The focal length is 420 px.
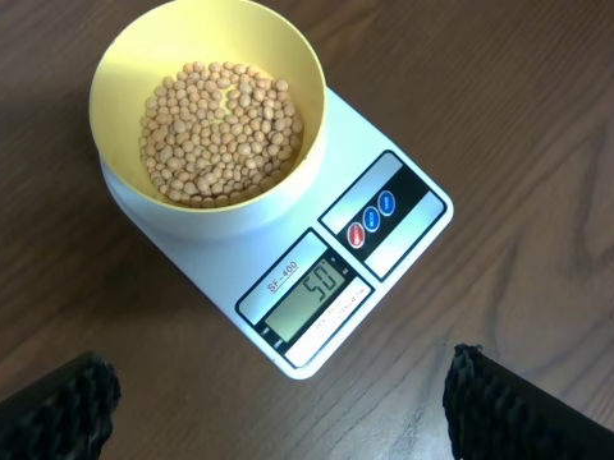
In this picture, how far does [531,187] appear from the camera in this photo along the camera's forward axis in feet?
0.98

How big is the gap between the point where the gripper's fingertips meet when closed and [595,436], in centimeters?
5.8

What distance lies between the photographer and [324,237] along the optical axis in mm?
259

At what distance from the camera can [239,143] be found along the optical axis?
0.789 ft

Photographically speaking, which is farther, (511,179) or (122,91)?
(511,179)

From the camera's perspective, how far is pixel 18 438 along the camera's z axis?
6.3 cm

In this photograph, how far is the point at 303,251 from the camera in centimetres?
25.5

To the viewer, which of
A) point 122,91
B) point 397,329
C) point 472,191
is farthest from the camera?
point 472,191

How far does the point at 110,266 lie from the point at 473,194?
0.822ft

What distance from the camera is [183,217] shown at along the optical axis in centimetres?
21.8

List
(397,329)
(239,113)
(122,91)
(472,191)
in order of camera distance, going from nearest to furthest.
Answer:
(122,91), (239,113), (397,329), (472,191)

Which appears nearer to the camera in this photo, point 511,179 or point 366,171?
point 366,171

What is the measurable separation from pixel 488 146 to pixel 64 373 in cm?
30.0

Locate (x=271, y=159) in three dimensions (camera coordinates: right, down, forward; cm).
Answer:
(-2.0, -4.1, 23.8)

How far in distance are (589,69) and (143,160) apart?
0.33 meters

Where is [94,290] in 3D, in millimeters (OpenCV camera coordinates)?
(-138, 39, 261)

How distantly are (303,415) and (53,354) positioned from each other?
0.16 metres

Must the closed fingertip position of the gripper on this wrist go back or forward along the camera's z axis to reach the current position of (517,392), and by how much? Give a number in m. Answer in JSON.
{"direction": "back", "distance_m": 0.018}

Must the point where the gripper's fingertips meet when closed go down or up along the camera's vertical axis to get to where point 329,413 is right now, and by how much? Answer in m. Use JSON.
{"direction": "down", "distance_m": 0.078}

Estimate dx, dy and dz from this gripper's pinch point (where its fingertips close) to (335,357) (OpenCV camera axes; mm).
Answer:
(24, 46, 166)

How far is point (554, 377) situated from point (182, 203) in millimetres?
254

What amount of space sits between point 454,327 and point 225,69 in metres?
0.22

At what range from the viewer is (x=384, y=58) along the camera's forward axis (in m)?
0.32

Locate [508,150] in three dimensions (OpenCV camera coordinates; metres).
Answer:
(0.144, -0.057, 0.305)

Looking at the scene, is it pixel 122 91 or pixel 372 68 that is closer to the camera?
pixel 122 91

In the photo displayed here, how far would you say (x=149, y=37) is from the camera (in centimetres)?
22.5

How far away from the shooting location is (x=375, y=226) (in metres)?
0.27
